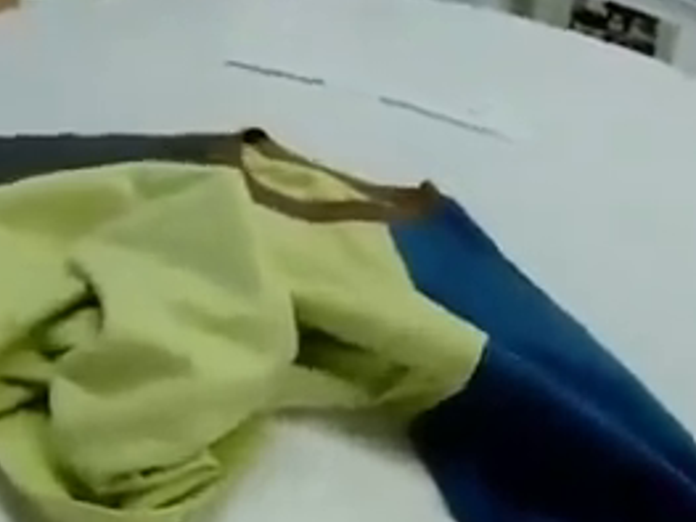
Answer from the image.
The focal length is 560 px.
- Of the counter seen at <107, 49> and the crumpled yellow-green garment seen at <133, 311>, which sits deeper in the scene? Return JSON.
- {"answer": "counter"}
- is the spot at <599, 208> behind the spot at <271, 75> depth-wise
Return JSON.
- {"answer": false}
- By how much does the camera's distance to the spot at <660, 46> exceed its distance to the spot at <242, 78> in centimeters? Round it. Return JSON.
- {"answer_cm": 348}
